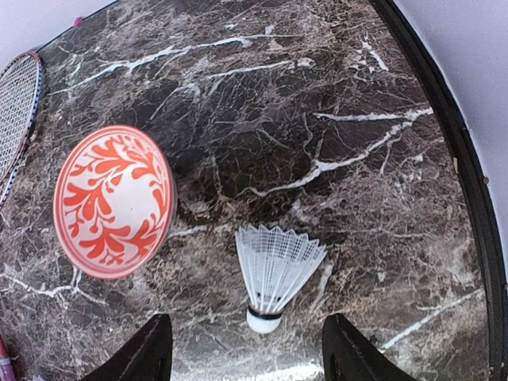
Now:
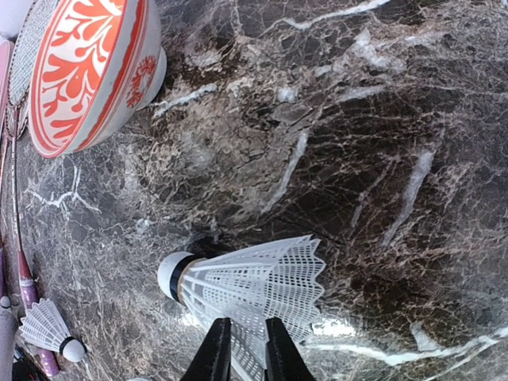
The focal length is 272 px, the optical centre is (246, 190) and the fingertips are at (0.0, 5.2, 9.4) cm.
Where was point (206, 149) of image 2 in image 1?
[202, 267]
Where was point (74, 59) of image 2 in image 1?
[88, 189]
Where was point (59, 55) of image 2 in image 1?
[76, 184]
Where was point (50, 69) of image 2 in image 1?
[69, 195]
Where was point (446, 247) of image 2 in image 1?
[343, 308]
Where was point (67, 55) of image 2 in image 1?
[83, 184]
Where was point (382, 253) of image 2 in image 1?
[309, 316]
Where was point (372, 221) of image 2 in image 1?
[303, 302]
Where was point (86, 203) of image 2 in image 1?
[90, 297]
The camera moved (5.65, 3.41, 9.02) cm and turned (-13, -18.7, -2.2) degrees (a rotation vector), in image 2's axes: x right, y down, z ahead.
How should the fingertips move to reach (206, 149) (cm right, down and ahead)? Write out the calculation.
Match in image 1: (202, 267)
Lens distortion: small
Without the rotation = (202, 267) rotated by (13, 18.7, 2.2) degrees = (290, 203)
Shift in x = 290 - 206 = 84 px
Pixels from centre = 290 - 246 = 44 px
Depth = (focal length · move right - pixels from centre · move ahead) / shift = (272 · 5.65 - 44 · 9.02) / 84 = (1536.8 - 396.88) / 84 = 1139.92 / 84 = 13.6 cm
Right of the camera = (x - centre x) · depth / focal length = (206 - 246) · 13.6 / 272 = -2.0 cm
Down from the camera = (y - centre y) · depth / focal length = (149 - 190) · 13.6 / 272 = -2.1 cm
From the fingertips = (right, down, depth) - fingertips = (-2.0, -2.1, 13.6) - (0.0, 5.2, 9.4) = (-2.0, -7.3, 4.2) cm
Would closing now pinch that exact spot? no
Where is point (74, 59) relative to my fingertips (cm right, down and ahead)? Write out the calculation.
Match in image 1: (88, 189)
Lens distortion: too large to triangulate
Depth ≈ 15.0 cm
Right of the camera ≈ -12.1 cm
Down from the camera ≈ -9.2 cm
From the fingertips = (right, down, depth) - fingertips = (-12.1, -9.2, 15.0) - (0.0, 5.2, 9.4) = (-12.1, -14.4, 5.6) cm
Would closing now pinch that exact spot? no
